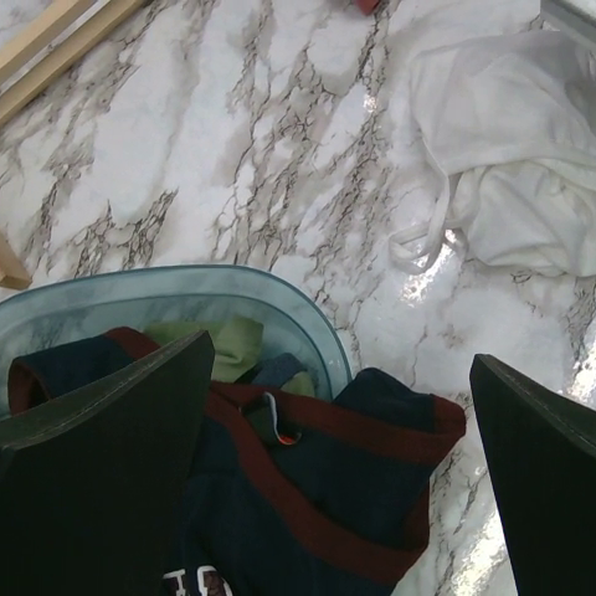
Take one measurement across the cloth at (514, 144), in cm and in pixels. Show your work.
Actual size ~ 14.9 cm
Endpoints: (513, 265), (516, 35)
Size in pixels = sqrt((516 - 513)**2 + (265 - 35)**2) = 230 px
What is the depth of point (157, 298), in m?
0.278
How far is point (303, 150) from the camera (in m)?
0.364
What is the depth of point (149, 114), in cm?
39.0
